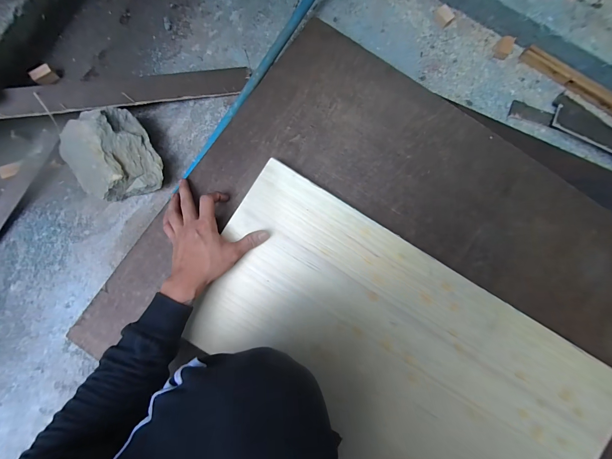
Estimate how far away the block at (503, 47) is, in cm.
58.9
